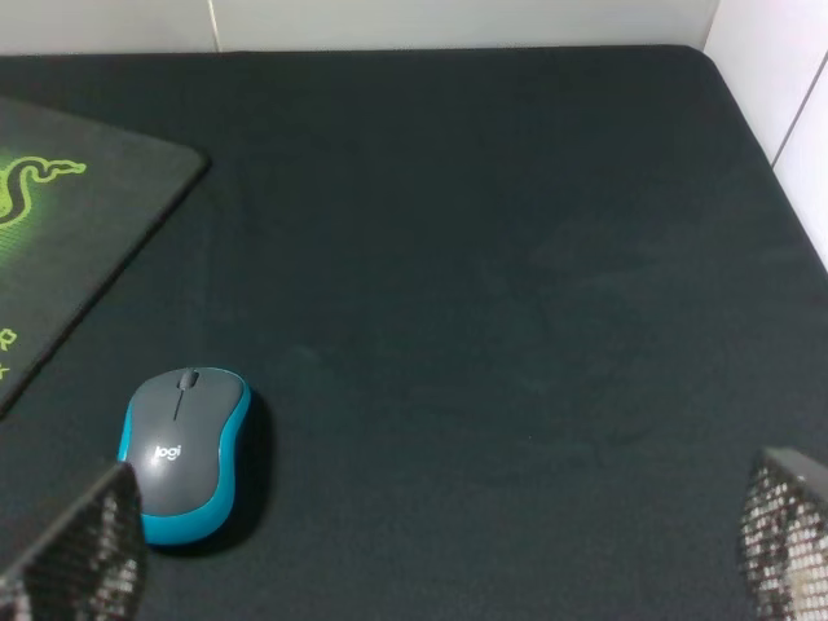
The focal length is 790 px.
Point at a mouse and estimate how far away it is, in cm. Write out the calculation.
Location: (185, 413)
Edges: (164, 545), (193, 367)
Size in pixels = √((193 - 164)² + (545 - 367)²) = 180 px
Physical size ≈ 8.8 cm
Distance from the camera = focal length · physical size / size in pixels = 790 · 8.8 / 180 = 38.6 cm
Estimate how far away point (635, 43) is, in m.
0.663
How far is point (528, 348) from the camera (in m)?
0.450
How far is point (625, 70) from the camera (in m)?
0.634
